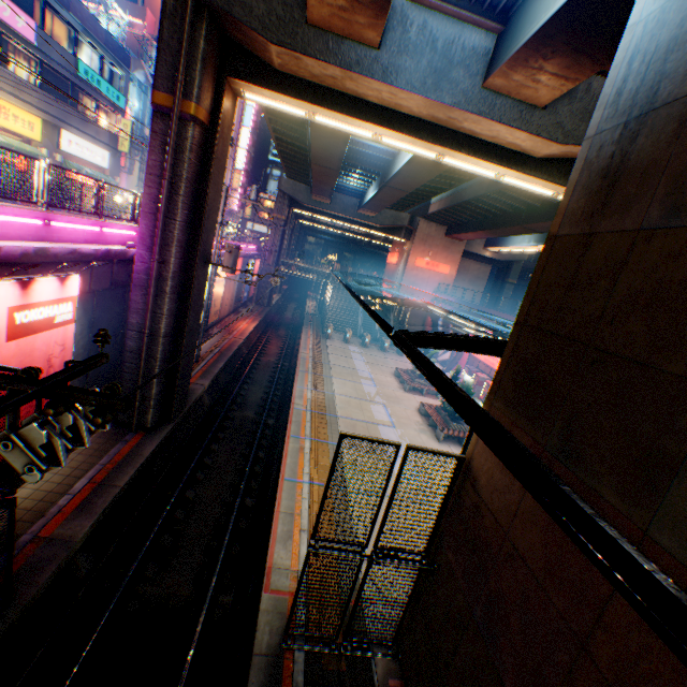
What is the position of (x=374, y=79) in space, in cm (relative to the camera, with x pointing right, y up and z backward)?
(90, 776, -1012)

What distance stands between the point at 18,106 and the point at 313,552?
27832 mm

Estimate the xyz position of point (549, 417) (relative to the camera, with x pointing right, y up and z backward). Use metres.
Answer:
(2.90, -1.04, -4.84)

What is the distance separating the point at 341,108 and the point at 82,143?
23.4m

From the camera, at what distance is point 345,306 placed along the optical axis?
43.1 meters

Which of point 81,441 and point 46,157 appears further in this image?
point 46,157

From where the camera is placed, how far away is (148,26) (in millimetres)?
51844

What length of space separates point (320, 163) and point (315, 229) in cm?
5314

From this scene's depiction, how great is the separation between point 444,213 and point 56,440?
127 feet

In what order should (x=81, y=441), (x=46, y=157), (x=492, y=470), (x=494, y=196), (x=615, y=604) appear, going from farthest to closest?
(x=494, y=196) → (x=46, y=157) → (x=492, y=470) → (x=615, y=604) → (x=81, y=441)

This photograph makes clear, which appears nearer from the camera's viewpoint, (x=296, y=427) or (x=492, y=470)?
(x=492, y=470)

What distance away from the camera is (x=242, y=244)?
33250 millimetres

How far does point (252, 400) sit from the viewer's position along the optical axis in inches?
796

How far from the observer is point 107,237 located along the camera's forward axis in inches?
465

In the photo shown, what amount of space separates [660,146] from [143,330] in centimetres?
1350

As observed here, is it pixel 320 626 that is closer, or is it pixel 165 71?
pixel 320 626

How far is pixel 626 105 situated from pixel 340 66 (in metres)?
8.10

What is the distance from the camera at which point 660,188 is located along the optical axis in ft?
13.1

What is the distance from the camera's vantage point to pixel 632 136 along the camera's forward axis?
454cm

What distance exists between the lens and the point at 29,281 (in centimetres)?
765

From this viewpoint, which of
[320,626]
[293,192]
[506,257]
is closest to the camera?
[320,626]

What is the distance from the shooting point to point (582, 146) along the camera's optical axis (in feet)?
17.8

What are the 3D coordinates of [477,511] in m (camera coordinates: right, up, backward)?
(2.31, -2.90, -5.93)
